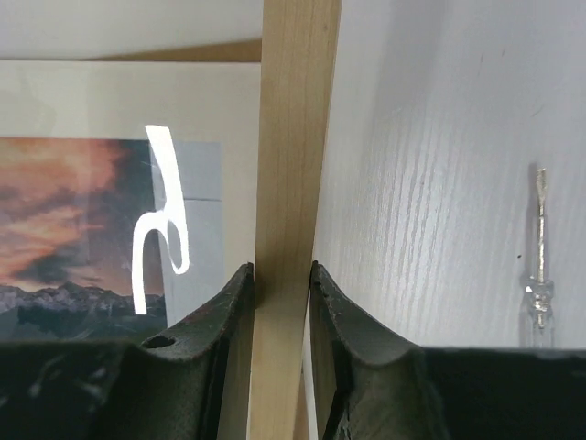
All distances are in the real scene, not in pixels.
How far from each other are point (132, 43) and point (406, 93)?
0.458 ft

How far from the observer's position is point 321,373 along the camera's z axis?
9.6 centimetres

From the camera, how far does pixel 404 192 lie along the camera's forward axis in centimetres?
18.4

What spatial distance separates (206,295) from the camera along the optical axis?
216mm

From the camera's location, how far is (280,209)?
0.412 ft

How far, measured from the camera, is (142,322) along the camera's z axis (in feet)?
0.74

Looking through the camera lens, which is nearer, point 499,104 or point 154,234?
point 499,104

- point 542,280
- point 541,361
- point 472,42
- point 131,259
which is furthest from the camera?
point 131,259

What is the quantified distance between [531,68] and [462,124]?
0.122 ft

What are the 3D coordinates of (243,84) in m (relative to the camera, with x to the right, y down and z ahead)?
(-0.025, -0.069, 0.180)

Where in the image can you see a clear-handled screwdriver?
[537,297]

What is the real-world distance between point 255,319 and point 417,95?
12.7 cm

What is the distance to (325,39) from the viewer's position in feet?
0.35

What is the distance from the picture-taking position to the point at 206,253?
0.682 feet

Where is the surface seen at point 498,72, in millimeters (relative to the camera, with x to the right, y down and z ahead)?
(95, -70, 165)

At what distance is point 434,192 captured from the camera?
0.601 feet

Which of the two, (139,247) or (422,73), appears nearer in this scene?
(422,73)

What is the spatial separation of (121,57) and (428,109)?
0.515ft
